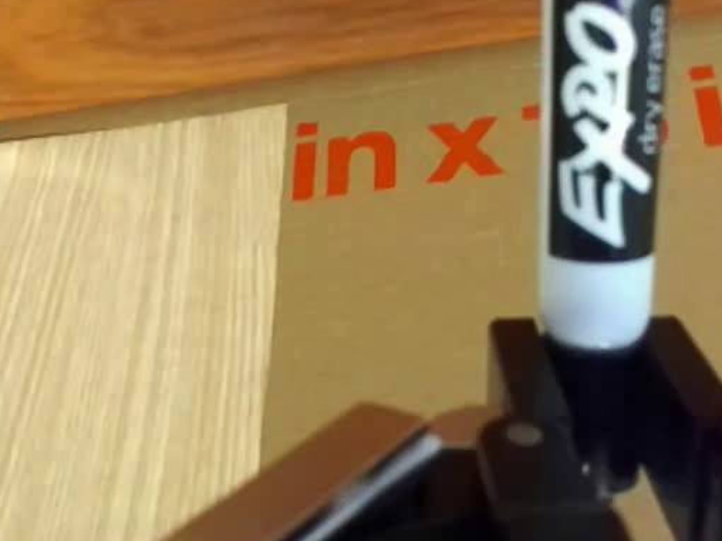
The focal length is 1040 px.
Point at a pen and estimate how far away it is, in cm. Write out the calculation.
Location: (611, 284)
Endpoints: (543, 51), (665, 54)
Size in pixels = √((665 - 543)² + (54 - 51)²) = 122 px
True size ≈ 1.6 cm
Distance from the camera = focal length · true size / size in pixels = 1040 · 1.6 / 122 = 13.6 cm
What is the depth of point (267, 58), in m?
0.34
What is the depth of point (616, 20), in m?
0.13
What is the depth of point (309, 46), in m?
0.33
